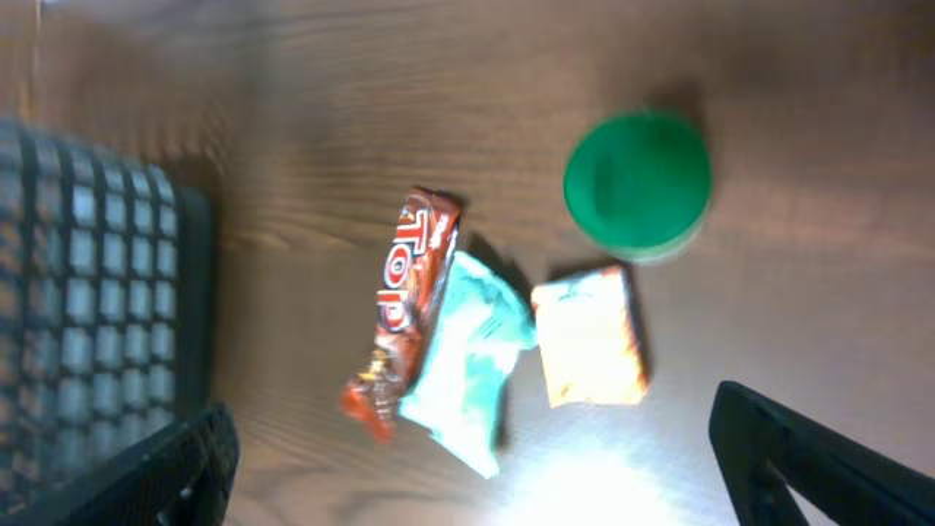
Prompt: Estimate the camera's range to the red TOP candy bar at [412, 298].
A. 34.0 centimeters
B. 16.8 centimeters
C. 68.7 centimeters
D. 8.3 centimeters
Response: A.

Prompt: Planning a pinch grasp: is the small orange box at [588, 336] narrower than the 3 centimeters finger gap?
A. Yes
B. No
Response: B.

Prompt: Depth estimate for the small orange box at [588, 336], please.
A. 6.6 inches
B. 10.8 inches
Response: B.

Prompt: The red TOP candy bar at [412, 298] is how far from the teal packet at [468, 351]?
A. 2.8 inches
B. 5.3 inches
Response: A.

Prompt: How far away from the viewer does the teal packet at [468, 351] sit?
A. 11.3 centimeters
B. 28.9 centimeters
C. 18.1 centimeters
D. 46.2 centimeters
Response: B.

